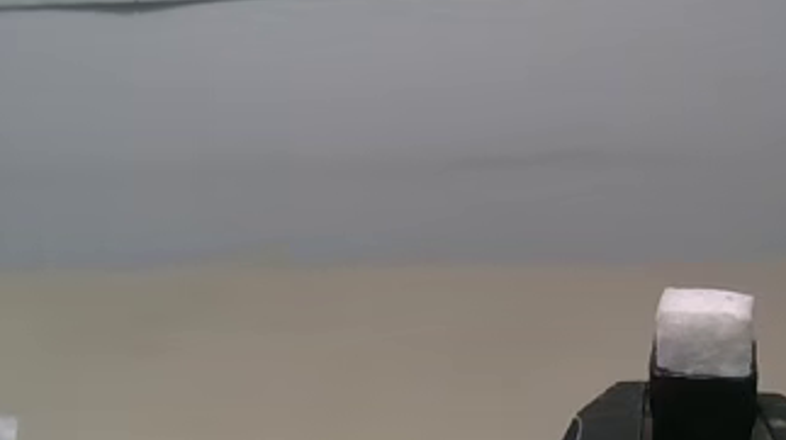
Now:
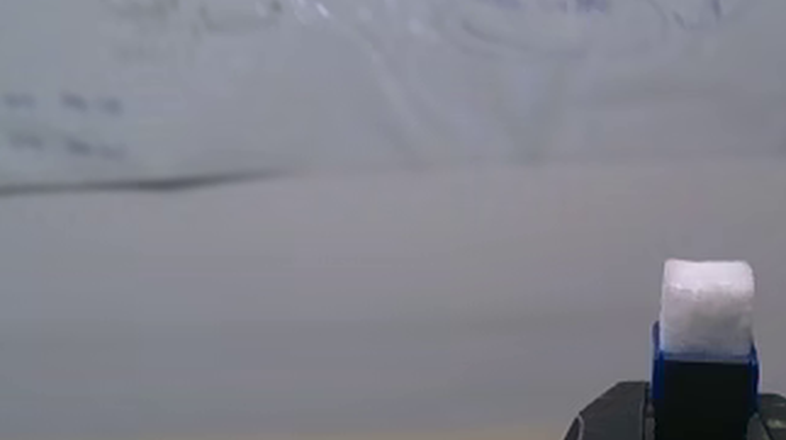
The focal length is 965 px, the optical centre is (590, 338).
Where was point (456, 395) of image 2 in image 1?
[439, 235]
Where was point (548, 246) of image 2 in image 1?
[535, 81]
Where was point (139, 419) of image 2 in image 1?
[114, 256]
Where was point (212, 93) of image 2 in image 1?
out of view
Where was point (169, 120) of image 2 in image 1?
out of view
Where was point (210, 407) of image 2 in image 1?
[186, 244]
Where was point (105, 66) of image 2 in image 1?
out of view
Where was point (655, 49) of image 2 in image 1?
out of view
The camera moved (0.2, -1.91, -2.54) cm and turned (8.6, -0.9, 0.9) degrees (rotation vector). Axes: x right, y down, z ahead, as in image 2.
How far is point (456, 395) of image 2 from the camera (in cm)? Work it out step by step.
Match in image 1: (439, 235)
Lens distortion: small
Corrected for the turn = (439, 235) rotated by (-8.6, 0.9, -0.9) degrees = (455, 383)
Disparity in y = 383 - 395 = -12 px
Pixels from centre = 383 - 338 = 45 px
Depth = (focal length · move down - pixels from centre · move ahead) / disparity = (965 · (-1.91) - 45 · (-2.54)) / (-12) = (-1843.15 - (-114.3)) / (-12) = -1728.85 / (-12) = 144.1 cm
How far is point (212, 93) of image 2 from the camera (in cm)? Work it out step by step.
Match in image 1: out of view, so can't triangulate
Estimated depth ≈ 137.8 cm
